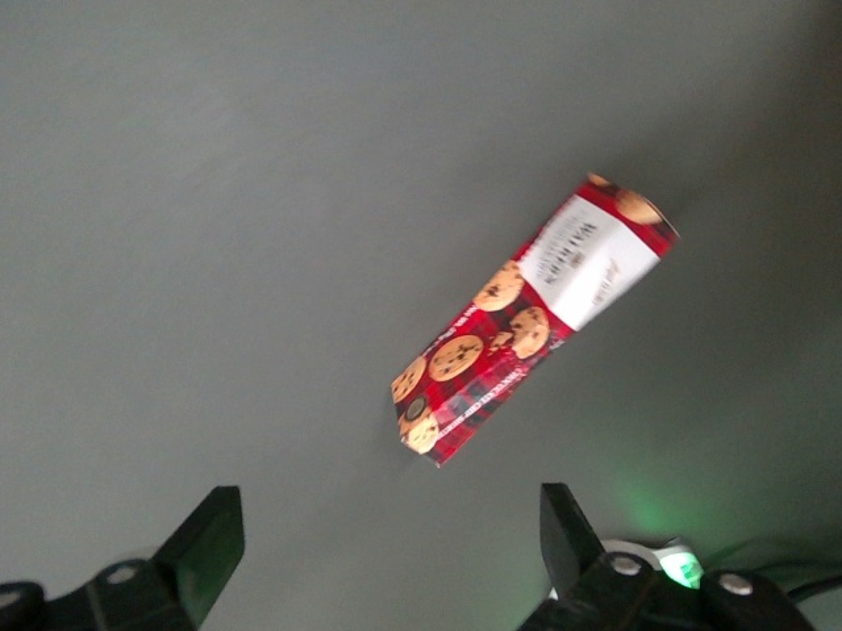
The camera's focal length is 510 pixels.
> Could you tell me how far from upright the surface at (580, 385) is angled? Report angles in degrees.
90
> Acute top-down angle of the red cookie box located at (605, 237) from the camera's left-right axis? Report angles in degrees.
49
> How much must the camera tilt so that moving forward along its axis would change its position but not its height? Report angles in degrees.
68
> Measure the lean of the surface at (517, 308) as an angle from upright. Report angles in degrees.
10
